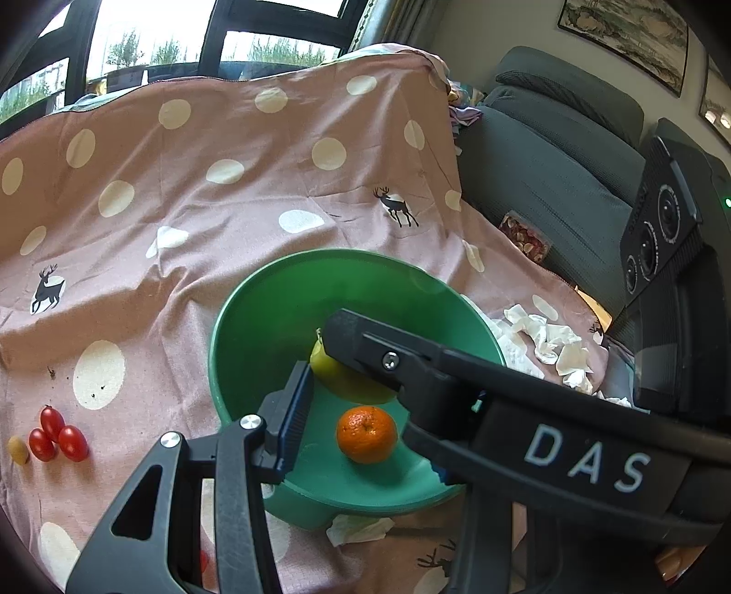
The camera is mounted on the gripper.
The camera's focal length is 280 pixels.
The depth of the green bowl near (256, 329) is 0.203m.
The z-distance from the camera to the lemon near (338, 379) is 0.108m.
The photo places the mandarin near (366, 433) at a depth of 0.167m.
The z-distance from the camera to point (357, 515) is 0.097m.
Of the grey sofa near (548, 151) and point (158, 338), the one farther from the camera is the grey sofa near (548, 151).
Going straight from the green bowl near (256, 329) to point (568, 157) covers 0.838m.
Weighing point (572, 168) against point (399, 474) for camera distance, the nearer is point (399, 474).
